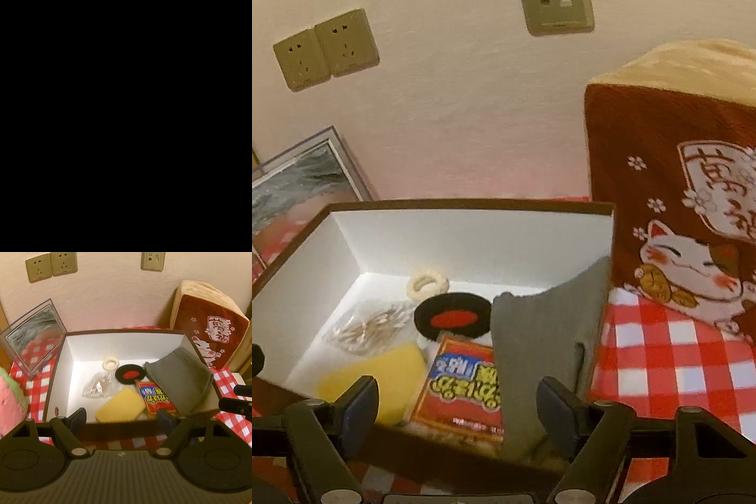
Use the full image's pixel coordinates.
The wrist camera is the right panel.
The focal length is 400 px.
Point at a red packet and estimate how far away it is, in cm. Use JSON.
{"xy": [467, 384], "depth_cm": 34.3}
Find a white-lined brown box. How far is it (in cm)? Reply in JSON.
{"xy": [298, 287], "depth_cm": 44.0}
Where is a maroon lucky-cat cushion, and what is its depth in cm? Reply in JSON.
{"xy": [714, 208], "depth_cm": 26.8}
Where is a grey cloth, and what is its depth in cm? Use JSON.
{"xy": [543, 324], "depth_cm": 35.8}
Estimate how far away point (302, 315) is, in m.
0.452
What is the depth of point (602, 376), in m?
0.339
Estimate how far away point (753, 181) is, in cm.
22.5
